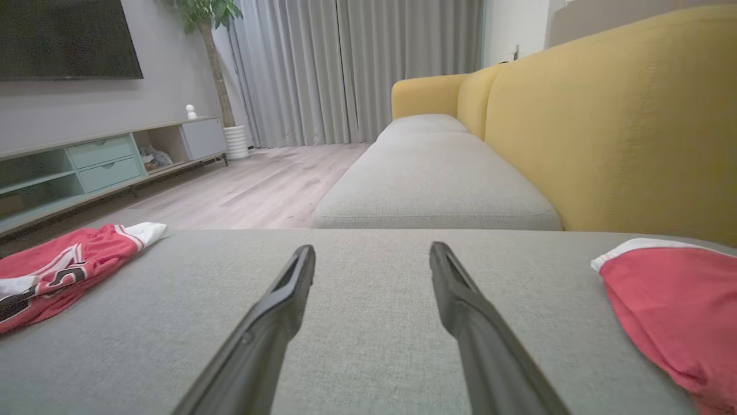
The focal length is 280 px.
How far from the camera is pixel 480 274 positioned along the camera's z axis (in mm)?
322

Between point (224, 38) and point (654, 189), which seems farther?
point (224, 38)

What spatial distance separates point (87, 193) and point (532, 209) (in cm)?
241.7

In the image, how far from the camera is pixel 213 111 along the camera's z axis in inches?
127.37

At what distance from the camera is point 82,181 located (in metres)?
1.71

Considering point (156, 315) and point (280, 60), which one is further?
point (280, 60)

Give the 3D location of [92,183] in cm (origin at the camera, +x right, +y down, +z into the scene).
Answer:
(-177.2, -30.1, 176.1)

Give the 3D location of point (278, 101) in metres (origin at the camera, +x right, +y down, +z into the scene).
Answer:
(-1.177, -1.673, 3.681)

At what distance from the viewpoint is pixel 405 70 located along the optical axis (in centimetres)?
332.1

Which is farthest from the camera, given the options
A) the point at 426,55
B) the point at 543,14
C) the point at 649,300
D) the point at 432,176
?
the point at 426,55

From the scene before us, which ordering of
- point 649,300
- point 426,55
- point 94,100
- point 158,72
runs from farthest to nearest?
point 426,55
point 158,72
point 94,100
point 649,300

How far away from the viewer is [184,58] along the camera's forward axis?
281.1 cm

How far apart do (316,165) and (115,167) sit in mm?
1479

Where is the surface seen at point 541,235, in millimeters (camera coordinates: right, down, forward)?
(252, 7, 413)

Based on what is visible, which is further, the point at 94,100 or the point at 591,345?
the point at 94,100

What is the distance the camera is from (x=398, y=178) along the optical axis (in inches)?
29.69

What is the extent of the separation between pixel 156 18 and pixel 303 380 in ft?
11.77

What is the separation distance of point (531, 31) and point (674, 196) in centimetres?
167.5

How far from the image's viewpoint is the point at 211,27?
2.86 meters

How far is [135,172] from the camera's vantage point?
6.663ft

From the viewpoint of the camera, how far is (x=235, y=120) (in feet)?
11.86

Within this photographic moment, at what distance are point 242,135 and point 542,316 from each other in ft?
11.70

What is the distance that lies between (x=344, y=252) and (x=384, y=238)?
0.07 metres
